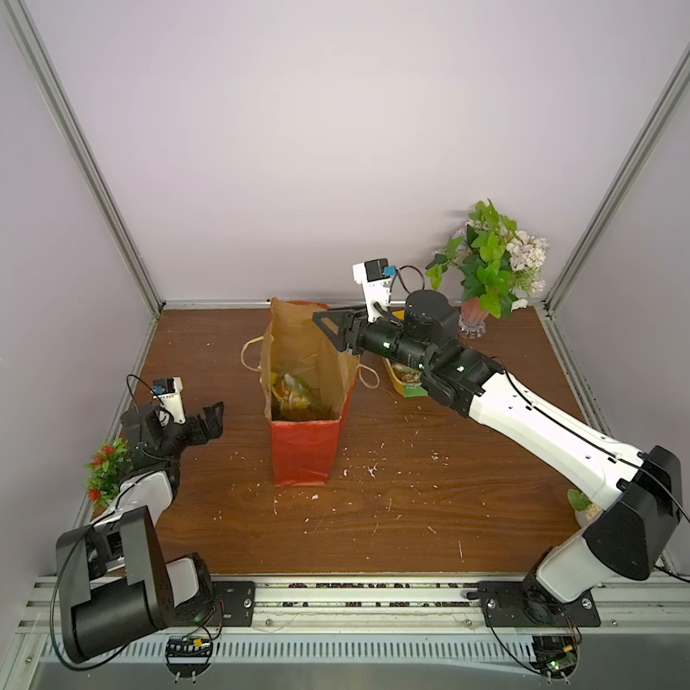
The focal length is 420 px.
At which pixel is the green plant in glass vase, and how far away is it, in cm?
(490, 253), 88.8 cm
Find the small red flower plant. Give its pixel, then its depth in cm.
(110, 464), 75.7 cm
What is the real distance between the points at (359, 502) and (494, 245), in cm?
61.2
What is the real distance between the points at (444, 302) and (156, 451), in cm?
52.0
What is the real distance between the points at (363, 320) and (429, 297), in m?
0.101
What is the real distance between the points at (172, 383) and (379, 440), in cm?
46.9
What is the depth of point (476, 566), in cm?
79.8
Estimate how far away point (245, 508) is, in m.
0.866
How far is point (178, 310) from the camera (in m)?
1.256
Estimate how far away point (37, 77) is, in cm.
78.1
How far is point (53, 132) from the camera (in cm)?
84.9
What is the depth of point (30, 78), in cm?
77.7
